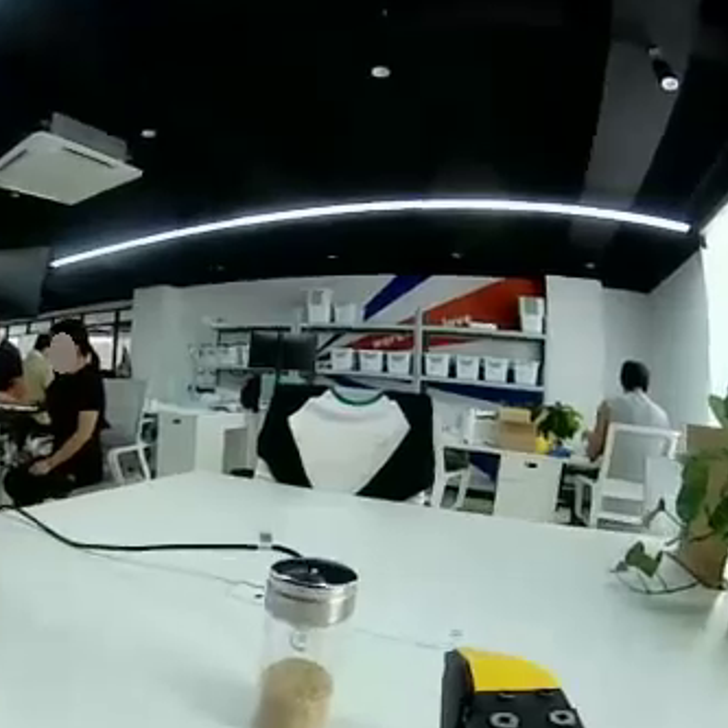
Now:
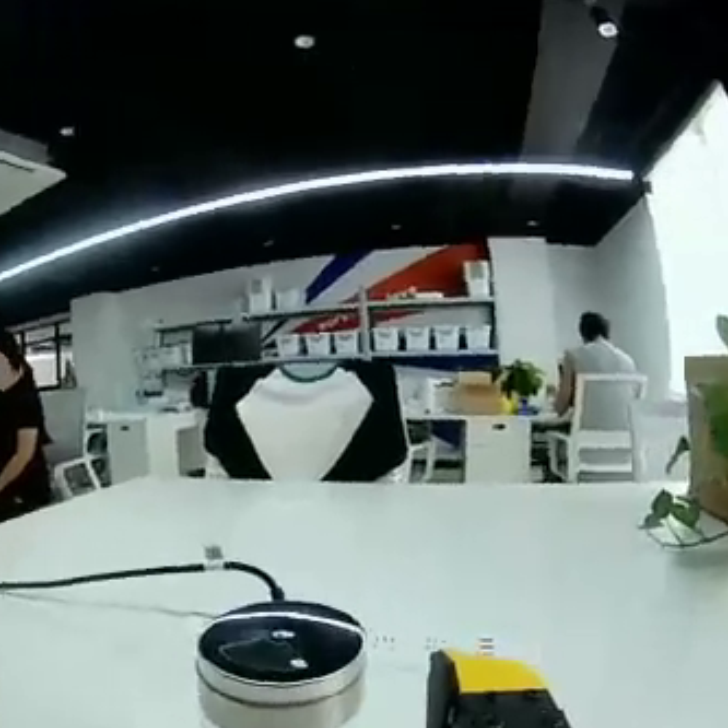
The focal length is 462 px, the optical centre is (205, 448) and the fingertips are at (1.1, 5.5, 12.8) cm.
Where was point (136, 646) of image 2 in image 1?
[195, 600]
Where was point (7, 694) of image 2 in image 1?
[88, 623]
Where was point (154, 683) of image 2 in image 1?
[207, 625]
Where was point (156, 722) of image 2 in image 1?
[205, 649]
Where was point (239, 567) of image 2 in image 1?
[283, 550]
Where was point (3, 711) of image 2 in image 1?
[84, 634]
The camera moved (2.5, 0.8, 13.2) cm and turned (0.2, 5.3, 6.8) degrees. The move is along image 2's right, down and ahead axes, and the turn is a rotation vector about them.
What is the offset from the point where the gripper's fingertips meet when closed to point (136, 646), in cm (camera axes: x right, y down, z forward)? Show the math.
In image 1: (195, 600)
Lens distortion: too large to triangulate
Estimated depth: about 35.0 cm
Right of the camera: about -5.7 cm
Down from the camera: about 16.2 cm
Offset = (right, down, depth) - fingertips = (-5.7, 16.2, 35.0) - (1.1, 5.5, 12.8) = (-6.8, 10.7, 22.2) cm
Would the fingertips close on that exact spot? no
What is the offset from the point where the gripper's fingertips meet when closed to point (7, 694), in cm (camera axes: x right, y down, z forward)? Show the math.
In image 1: (88, 623)
Lens distortion: too large to triangulate
Estimated depth: about 27.5 cm
Right of the camera: about -14.2 cm
Down from the camera: about 17.7 cm
Offset = (right, down, depth) - fingertips = (-14.2, 17.7, 27.5) - (1.1, 5.5, 12.8) = (-15.3, 12.2, 14.7) cm
Would the fingertips close on that exact spot? no
